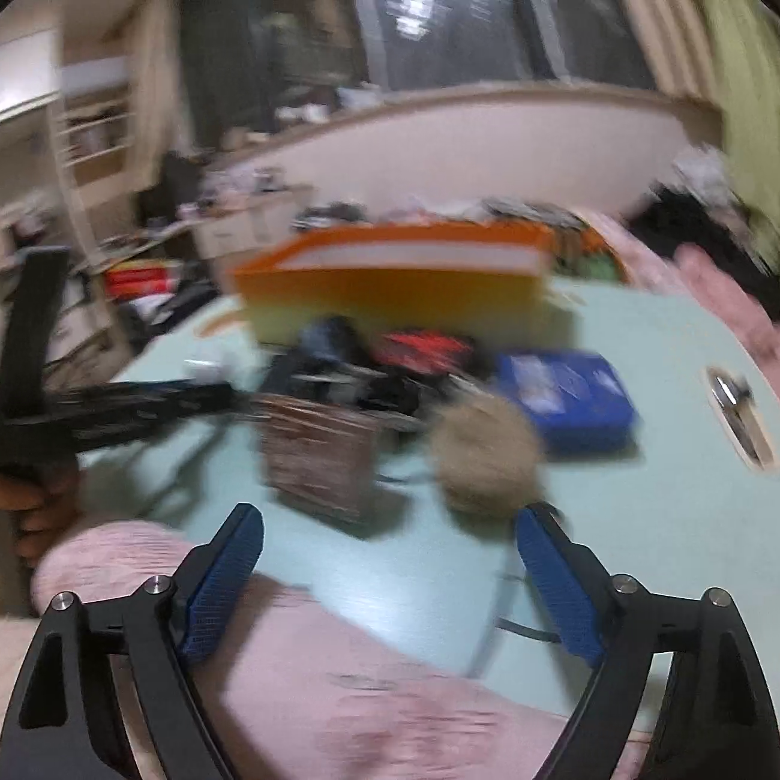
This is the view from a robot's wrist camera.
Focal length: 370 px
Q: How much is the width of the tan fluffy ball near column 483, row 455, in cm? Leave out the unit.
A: 4.0
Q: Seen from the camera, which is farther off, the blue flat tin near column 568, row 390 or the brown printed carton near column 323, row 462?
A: blue flat tin
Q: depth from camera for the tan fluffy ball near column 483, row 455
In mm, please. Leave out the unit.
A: 130
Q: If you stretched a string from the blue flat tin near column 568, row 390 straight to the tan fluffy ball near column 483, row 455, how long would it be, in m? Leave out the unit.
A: 0.066
